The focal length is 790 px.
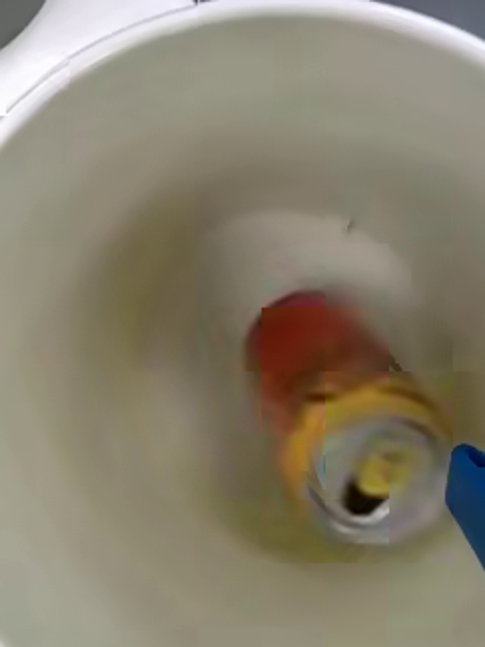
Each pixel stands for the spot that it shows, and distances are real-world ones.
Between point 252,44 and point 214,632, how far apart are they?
19.7cm

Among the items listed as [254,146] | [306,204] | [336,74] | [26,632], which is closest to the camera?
[26,632]

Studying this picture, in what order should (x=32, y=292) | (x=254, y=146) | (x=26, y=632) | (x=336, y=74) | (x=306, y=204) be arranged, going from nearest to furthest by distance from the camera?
(x=26, y=632)
(x=336, y=74)
(x=32, y=292)
(x=254, y=146)
(x=306, y=204)

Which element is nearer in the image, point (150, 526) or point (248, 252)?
point (150, 526)

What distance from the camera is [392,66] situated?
232 mm

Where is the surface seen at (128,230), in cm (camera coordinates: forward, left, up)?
(34.4, 5.0, 4.1)

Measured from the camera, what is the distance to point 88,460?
0.331 metres

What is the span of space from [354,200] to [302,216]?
1.63 inches

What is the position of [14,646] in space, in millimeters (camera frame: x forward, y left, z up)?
(214, 62, -87)

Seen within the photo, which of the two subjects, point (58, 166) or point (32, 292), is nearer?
point (58, 166)

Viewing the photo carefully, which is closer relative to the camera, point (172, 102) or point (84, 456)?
point (172, 102)

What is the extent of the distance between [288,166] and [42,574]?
205 millimetres

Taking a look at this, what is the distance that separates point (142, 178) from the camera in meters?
0.310

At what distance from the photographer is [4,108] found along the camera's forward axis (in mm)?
449

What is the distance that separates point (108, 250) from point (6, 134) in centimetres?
13.1

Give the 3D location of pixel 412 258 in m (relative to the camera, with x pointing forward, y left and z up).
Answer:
(0.412, -0.086, 0.034)

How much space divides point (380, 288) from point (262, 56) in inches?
8.85

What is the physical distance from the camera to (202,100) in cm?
26.7

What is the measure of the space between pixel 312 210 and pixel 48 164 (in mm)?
207

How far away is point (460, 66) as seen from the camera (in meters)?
0.216

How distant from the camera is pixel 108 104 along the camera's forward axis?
23.7 centimetres

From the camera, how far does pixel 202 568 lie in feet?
1.080

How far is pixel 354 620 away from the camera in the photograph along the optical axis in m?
0.291
